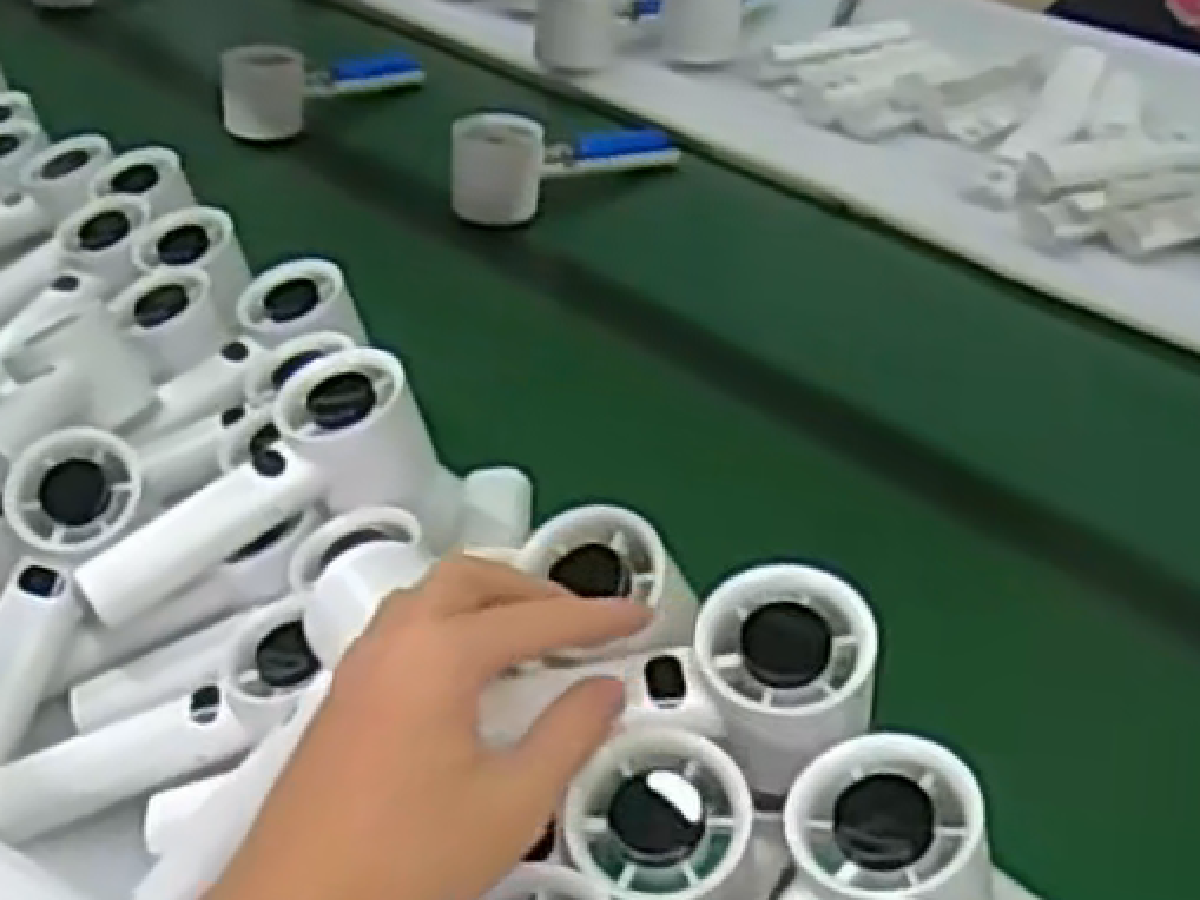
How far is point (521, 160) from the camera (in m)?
1.075
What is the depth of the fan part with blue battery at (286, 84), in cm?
123.7
